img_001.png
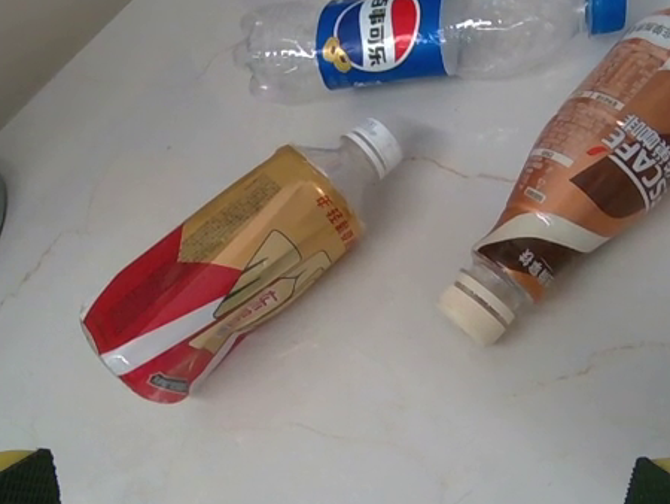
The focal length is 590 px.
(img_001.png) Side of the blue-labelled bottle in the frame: right.
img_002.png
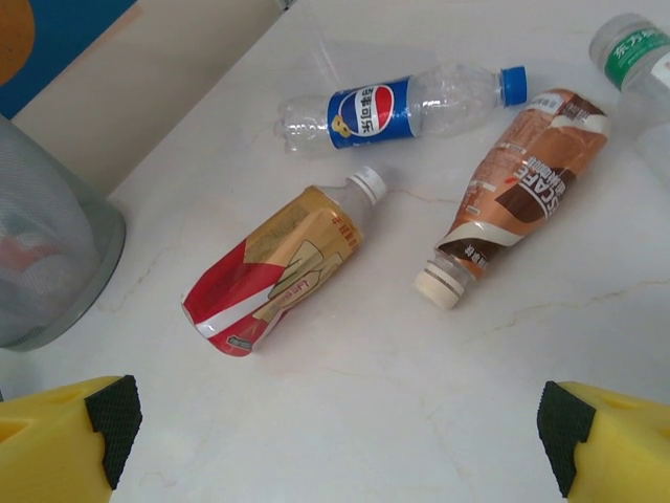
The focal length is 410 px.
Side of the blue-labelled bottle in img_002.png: right.
